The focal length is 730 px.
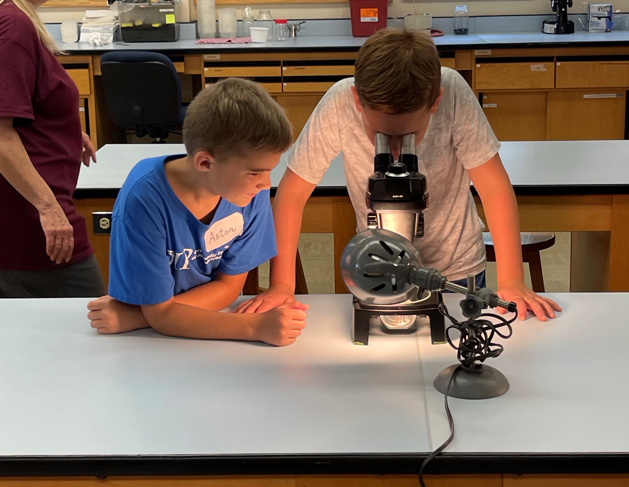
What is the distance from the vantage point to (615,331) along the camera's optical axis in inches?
48.6

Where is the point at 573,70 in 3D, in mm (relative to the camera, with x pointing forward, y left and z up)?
(4664, -1655, 1104)

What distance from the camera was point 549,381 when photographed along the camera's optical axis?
1072 mm

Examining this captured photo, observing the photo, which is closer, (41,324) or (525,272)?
(41,324)

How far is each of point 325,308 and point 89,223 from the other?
1.05m

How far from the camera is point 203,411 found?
3.30ft

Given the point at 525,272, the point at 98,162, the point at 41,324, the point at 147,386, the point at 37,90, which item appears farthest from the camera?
the point at 525,272

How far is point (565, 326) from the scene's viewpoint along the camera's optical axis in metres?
1.27

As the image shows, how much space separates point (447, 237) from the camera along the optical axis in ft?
5.23

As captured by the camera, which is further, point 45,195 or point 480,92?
point 480,92

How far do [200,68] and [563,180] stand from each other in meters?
3.30

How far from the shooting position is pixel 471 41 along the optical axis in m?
4.76

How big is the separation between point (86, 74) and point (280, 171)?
10.0ft

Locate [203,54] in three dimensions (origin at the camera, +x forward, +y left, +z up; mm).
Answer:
(4836, 737, 1255)

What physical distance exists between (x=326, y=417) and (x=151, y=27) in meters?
4.66

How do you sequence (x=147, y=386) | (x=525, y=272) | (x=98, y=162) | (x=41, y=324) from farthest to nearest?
(x=525, y=272) > (x=98, y=162) > (x=41, y=324) > (x=147, y=386)

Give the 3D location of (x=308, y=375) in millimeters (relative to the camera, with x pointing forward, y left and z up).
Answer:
(1111, 10, -201)

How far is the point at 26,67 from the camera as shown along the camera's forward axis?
1.70 meters

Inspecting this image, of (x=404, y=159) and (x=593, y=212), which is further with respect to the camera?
(x=593, y=212)

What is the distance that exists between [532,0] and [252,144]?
4.67 m

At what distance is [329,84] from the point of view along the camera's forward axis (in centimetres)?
481

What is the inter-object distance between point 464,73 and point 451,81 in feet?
12.0

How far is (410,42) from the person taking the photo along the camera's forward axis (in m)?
1.21
